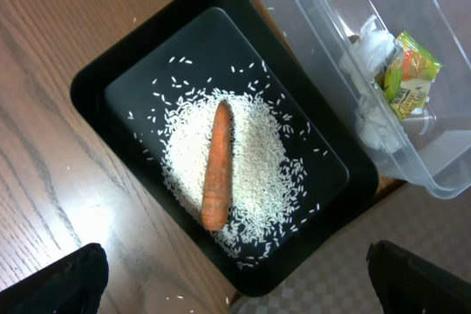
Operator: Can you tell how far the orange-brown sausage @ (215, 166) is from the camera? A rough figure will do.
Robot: Its depth is about 11 inches.
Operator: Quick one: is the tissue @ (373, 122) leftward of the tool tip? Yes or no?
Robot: no
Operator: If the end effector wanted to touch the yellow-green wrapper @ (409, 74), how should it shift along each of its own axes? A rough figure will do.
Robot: Shift 7 inches to the right, 1 inch up and 8 inches forward.
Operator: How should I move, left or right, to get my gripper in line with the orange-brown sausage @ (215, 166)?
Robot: Looks like left.
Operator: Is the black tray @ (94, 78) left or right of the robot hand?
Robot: Left!
